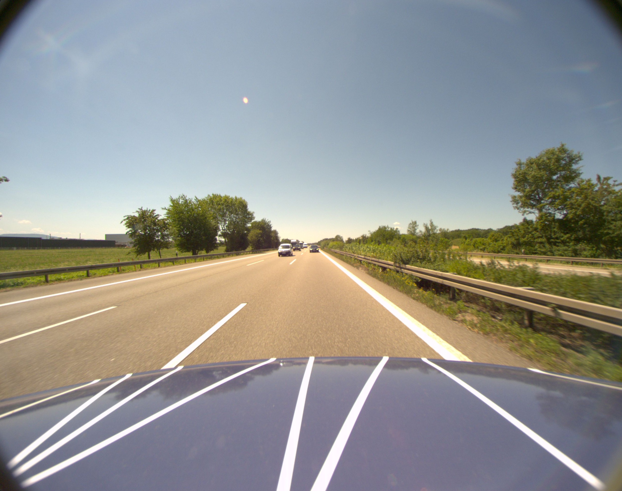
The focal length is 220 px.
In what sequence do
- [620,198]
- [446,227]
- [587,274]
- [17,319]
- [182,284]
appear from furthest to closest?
[446,227], [620,198], [587,274], [182,284], [17,319]

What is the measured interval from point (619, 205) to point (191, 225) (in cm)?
4864

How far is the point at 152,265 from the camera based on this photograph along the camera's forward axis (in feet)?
69.8

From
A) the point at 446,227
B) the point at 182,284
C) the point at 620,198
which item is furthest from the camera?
the point at 446,227

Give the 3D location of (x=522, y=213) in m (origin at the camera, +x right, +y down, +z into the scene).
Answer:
(24.59, -3.97, 25.56)

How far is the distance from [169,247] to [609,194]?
45.3 meters

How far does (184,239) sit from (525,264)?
4061 centimetres

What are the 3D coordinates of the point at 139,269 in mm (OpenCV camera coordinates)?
(-13502, 1705, 17102)

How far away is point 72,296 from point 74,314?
346 cm

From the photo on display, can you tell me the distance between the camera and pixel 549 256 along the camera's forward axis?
20728 mm

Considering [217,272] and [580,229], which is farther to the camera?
[580,229]

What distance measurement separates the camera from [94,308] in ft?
20.7

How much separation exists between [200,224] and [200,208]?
15.0 feet

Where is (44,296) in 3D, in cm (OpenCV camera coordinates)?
(-1022, 185, 834)

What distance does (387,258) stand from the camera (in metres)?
10.2

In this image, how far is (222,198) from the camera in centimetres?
4890

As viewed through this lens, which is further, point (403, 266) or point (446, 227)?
point (446, 227)

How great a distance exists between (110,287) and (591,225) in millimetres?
36179

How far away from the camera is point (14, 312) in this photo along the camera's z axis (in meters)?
6.24

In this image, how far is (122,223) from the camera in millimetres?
26024

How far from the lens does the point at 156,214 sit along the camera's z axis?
2782 centimetres

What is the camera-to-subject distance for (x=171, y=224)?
3135cm

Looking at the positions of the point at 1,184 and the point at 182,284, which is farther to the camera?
the point at 1,184
